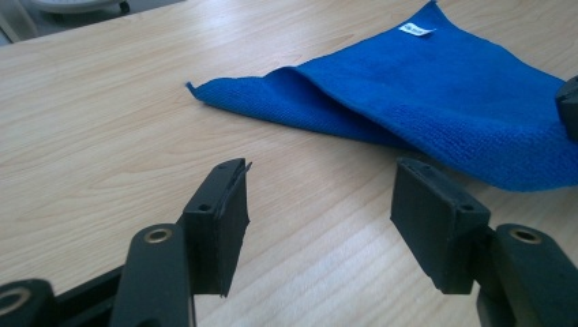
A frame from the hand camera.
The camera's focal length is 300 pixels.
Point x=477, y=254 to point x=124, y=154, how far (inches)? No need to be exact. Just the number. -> 8
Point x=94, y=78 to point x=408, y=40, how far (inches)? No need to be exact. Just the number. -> 12
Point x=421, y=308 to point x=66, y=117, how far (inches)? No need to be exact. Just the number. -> 11
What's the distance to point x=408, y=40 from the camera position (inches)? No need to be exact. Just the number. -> 12
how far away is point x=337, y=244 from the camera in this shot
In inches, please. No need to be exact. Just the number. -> 7
